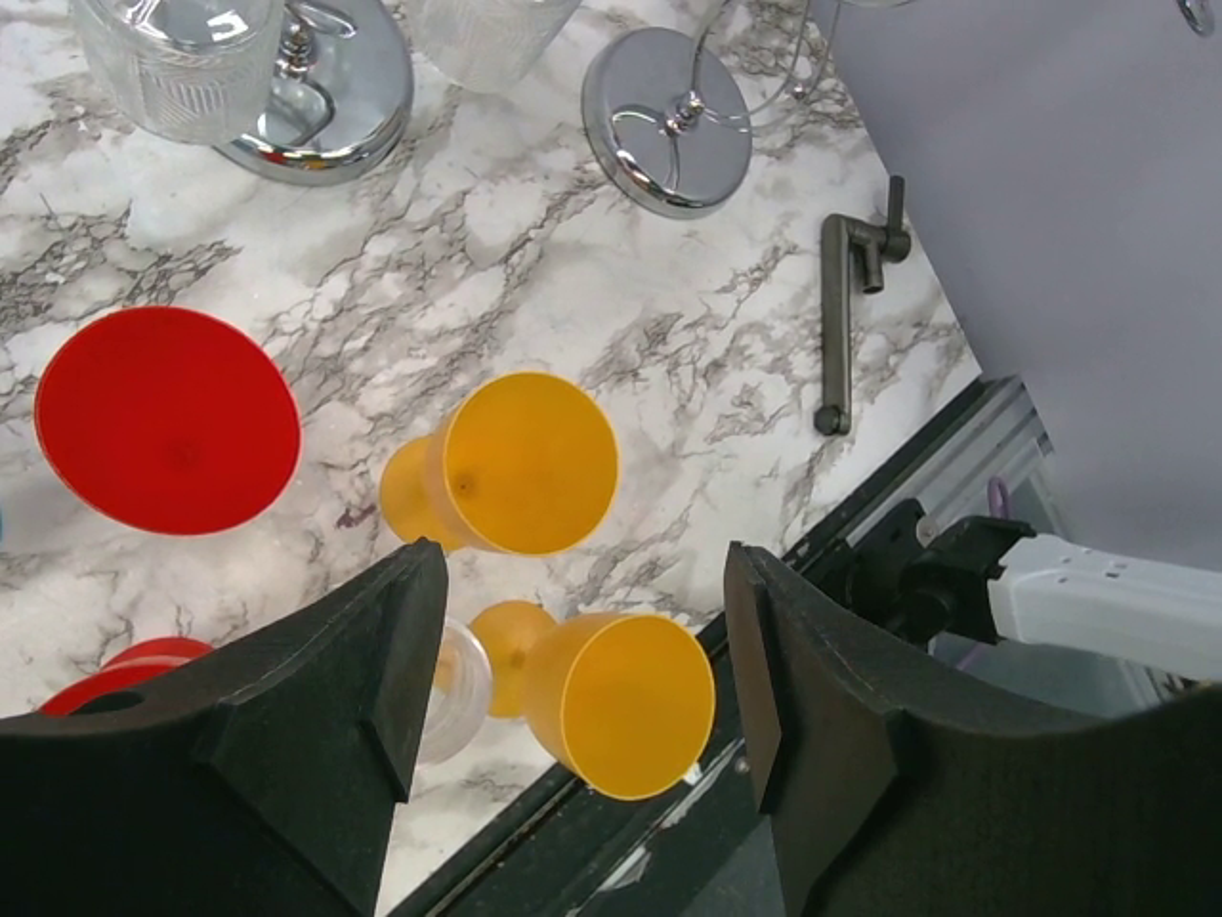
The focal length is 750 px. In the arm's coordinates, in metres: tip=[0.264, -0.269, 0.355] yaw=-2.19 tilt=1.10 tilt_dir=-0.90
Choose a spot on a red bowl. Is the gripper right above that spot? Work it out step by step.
Red bowl: pixel (167, 421)
Spot straight below the gripper: (332, 579)
Gap right in the image ~ -0.085 m
Gap up in the image ~ 0.061 m
Image right, in the arm's axes = (cos(yaw), sin(yaw)) = (cos(-2.19), sin(-2.19)) = (-0.580, -0.814)
Image up, in the arm's axes = (-sin(yaw), cos(yaw)) = (0.814, -0.580)
Move = gap right * image right + gap up * image up = -0.085 * (-0.580, -0.814) + 0.061 * (0.814, -0.580) = (0.099, 0.034) m
Target = tip + move = (0.264, -0.269) + (0.099, 0.034) = (0.363, -0.235) m
Length of the move = sqrt(0.099**2 + 0.034**2) = 0.105 m
Lined up (within 0.02 m)? 0.105 >= 0.02, so no
